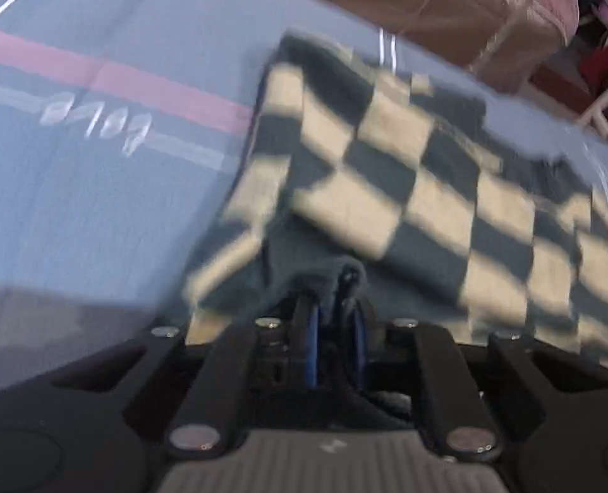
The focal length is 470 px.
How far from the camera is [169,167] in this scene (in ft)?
0.846

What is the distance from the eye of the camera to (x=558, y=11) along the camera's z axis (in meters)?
1.006

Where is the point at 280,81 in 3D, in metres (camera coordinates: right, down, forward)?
(-0.016, -0.109, 0.296)

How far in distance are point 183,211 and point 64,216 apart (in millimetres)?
65

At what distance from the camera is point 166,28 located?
0.306m

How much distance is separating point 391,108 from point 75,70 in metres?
0.214

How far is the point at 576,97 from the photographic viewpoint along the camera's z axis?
2.143 m

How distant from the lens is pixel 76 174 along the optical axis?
9.03 inches

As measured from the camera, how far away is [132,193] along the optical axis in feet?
0.786

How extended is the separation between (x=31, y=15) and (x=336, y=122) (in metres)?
0.231

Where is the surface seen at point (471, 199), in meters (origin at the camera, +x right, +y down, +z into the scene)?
(0.117, -0.031, 0.314)

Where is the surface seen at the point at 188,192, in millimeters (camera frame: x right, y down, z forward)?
(-65, -29, 256)

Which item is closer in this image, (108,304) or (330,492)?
(330,492)

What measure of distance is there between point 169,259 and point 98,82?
0.126 m

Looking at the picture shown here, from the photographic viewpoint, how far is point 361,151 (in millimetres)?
293

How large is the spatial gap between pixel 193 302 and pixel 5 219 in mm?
105

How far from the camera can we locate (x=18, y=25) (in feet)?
0.819

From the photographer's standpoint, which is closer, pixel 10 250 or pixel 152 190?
pixel 10 250

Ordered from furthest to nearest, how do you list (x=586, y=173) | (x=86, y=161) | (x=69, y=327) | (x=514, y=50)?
(x=514, y=50), (x=586, y=173), (x=86, y=161), (x=69, y=327)

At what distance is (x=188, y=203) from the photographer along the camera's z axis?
253 mm

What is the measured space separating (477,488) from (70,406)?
6.2cm

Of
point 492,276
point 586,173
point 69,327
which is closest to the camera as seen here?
point 69,327

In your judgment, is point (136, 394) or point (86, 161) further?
point (86, 161)
